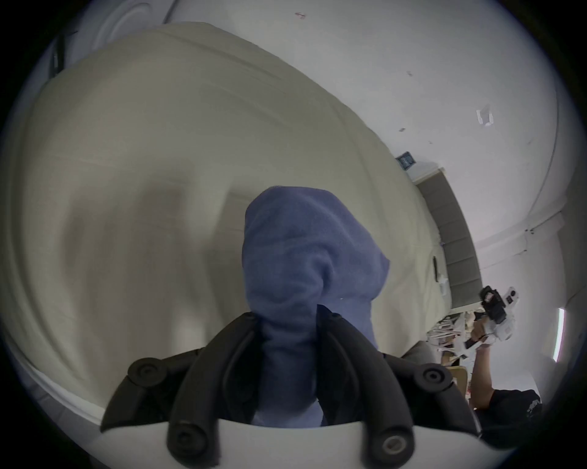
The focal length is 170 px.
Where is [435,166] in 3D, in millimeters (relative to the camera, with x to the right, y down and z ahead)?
(1324, -640, 1182)

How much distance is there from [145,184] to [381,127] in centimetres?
131.8

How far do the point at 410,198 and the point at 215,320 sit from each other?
1033 mm

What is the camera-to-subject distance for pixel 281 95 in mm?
335

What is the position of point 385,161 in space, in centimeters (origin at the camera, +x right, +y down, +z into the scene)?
(45.6, -36.8, 73.5)

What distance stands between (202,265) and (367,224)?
0.31m

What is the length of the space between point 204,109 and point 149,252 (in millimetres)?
213

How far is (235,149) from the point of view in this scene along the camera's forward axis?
7.83 inches

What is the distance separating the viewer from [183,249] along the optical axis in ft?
0.42

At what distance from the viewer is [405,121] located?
870mm

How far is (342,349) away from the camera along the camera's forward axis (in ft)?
0.20

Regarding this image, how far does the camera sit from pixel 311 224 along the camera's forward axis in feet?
0.33

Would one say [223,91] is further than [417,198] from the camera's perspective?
No

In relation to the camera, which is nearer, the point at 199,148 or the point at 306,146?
the point at 199,148

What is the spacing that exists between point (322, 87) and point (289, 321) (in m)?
1.11

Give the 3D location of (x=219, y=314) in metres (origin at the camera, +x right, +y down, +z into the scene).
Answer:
(-0.063, 0.068, 0.129)

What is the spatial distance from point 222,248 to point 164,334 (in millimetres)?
92

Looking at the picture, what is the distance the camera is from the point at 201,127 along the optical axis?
0.17 meters

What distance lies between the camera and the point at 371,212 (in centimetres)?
37.5

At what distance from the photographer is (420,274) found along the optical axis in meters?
0.51

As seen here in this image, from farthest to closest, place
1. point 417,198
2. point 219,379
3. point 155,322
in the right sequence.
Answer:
point 417,198 → point 155,322 → point 219,379

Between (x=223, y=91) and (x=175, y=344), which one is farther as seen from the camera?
(x=223, y=91)

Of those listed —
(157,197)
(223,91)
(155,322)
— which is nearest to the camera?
(155,322)
